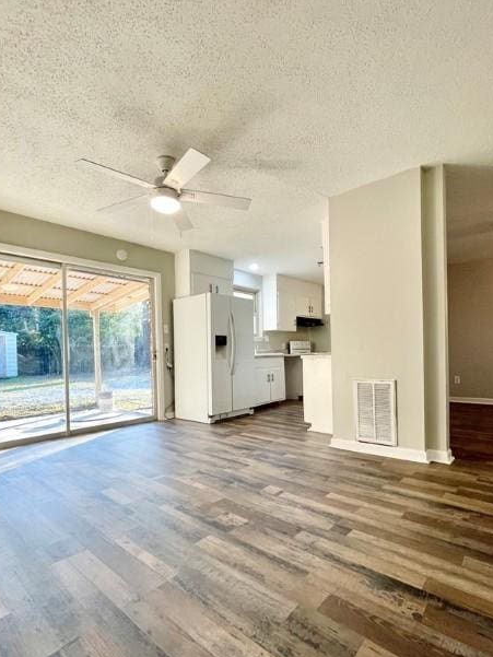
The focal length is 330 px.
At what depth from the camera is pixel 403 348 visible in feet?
10.1

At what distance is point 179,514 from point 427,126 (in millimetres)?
3208

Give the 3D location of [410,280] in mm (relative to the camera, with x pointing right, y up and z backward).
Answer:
(1479, 405, -3079)

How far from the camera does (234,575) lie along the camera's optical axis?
4.46 feet

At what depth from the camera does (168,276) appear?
5.34m

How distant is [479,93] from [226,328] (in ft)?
11.7

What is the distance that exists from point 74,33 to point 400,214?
2.71 meters

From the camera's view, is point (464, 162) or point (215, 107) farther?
point (464, 162)

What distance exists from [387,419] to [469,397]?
13.8 ft

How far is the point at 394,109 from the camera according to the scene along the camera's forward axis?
241cm

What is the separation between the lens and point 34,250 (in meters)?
3.91

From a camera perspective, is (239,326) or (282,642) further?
(239,326)

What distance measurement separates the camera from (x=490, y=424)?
14.4ft

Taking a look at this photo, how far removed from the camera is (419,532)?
1.71 m

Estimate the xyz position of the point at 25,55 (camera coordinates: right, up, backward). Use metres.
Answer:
(-1.18, 1.43, -1.87)

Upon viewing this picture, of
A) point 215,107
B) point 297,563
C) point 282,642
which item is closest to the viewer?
point 282,642

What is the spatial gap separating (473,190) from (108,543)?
457cm

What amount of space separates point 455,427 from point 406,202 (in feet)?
9.75

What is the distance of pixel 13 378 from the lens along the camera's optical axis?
387cm

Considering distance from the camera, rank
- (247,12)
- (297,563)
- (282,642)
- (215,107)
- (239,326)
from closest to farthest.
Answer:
(282,642), (297,563), (247,12), (215,107), (239,326)

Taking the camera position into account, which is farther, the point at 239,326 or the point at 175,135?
the point at 239,326

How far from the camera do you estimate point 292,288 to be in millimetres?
7267

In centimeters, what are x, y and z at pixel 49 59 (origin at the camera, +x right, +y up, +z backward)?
(-107, 143, -190)
